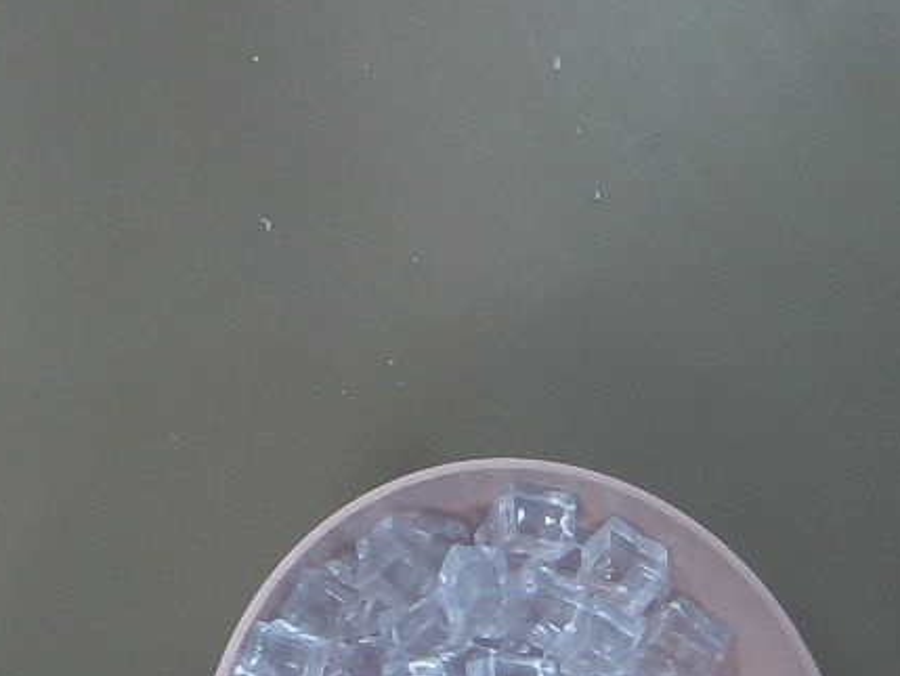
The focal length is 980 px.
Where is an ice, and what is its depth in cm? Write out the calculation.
Pixel: (624, 572)
Edge pixels: (586, 544), (664, 593)
Size in the image = sqrt((664 - 586)^2 + (593 - 544)^2) = 92 px
Physical size: about 3.1 cm
Distance from the camera = focal length * physical size / size in the image = 980 * 3.1 / 92 = 33.0 cm
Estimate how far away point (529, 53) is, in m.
0.48
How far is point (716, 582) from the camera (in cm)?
32.5
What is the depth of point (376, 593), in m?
0.33
